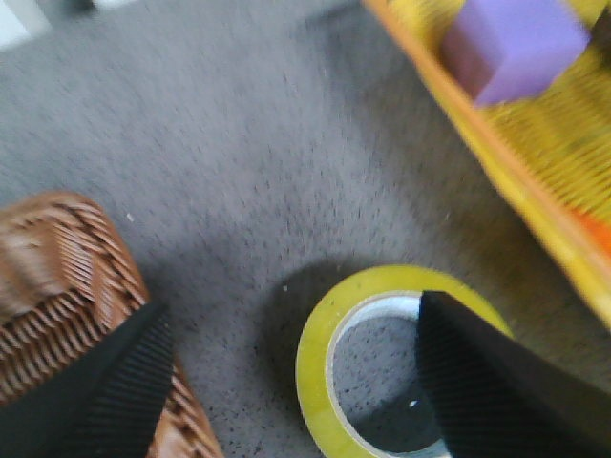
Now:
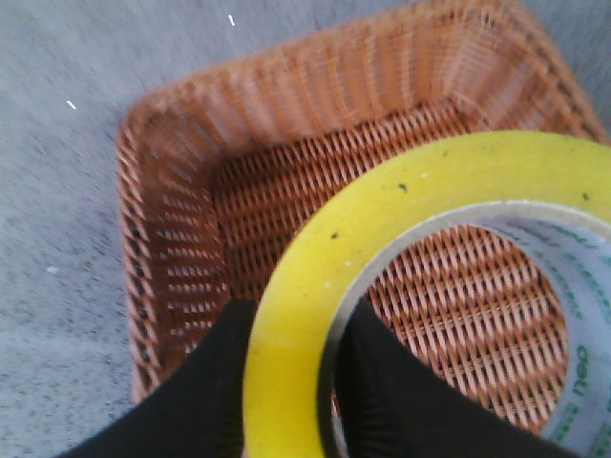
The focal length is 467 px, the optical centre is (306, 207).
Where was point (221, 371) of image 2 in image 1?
on the gripper
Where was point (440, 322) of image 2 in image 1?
out of view
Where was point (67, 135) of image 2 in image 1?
out of view
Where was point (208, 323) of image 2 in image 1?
out of view
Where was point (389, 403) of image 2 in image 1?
on the gripper
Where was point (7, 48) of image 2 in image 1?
out of view
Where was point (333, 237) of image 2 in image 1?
moved
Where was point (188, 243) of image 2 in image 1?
out of view
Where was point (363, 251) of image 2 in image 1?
moved
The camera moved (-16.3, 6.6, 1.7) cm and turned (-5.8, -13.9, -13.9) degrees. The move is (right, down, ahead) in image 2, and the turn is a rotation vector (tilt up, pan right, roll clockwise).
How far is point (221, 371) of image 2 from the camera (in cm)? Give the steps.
Match in image 1: it moves with the camera, so can't triangulate
Depth ≈ 7.7 cm
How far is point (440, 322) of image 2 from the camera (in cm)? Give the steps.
Match in image 1: out of view, so can't triangulate
Depth ≈ 26.4 cm
